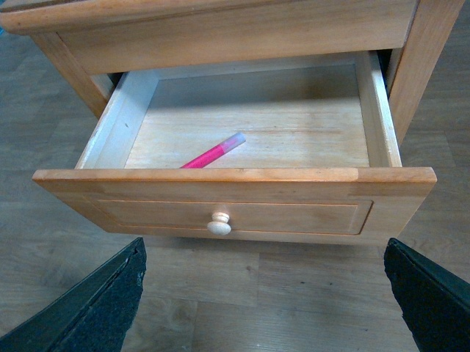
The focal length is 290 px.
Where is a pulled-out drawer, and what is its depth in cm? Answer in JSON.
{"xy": [235, 177], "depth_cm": 24.6}
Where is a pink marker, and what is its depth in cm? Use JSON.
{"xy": [213, 152], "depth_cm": 39.2}
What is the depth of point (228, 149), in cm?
39.7
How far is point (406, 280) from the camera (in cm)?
8.7
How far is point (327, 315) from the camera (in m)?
0.536
